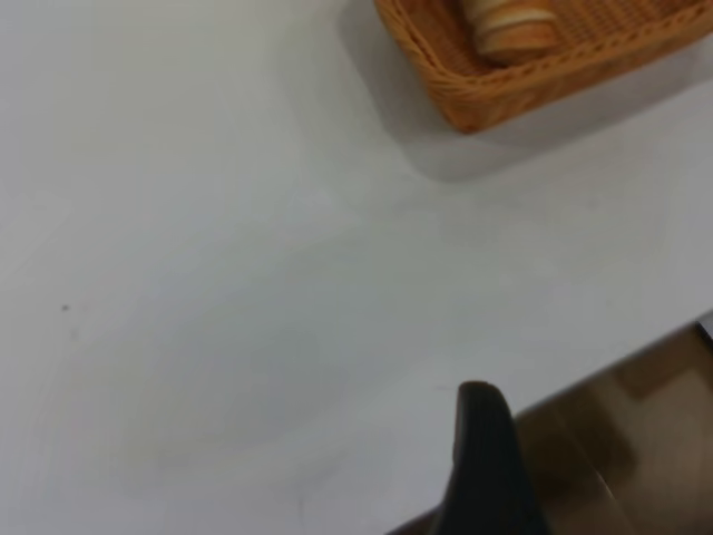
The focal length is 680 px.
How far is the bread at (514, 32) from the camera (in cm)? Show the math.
Physical size: about 6.0 cm
Edge pixels: (474, 32), (556, 32)
Size in pixels = 556 - 474 = 82 px
Depth = focal length * physical size / size in pixels = 680 * 6.0 / 82 = 49.8 cm
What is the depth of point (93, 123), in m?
0.53
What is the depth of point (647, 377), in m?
1.38
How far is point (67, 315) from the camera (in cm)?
45.9
